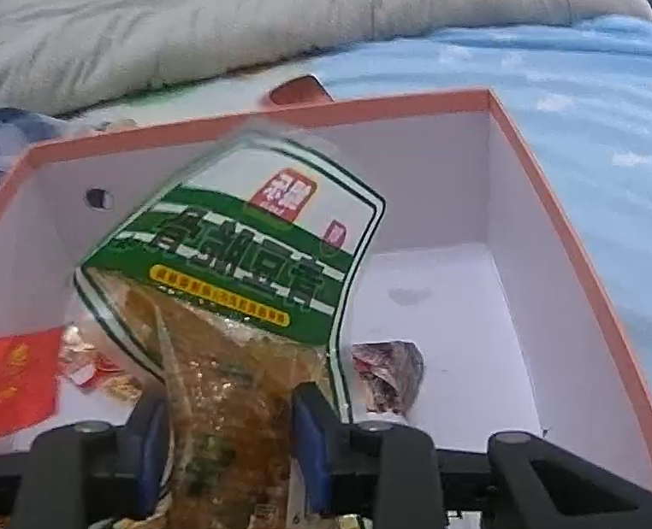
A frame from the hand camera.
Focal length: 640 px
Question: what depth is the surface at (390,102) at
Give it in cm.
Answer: Maybe 37 centimeters.

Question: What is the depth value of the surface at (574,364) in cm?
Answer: Looks like 25 centimeters.

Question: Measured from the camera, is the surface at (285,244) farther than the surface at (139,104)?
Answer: nope

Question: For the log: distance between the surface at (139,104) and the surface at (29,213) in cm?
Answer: I'd say 33 centimeters.

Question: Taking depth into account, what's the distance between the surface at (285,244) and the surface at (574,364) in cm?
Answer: Approximately 17 centimeters.

